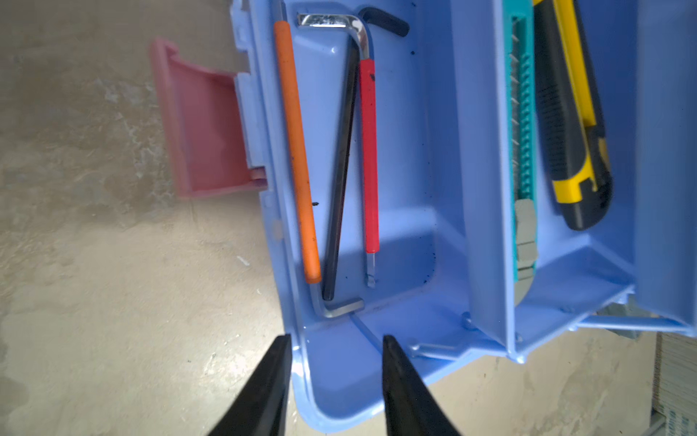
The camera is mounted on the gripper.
The yellow knife at x=573, y=132 is located 16.9 centimetres from the end effector's fingertips.
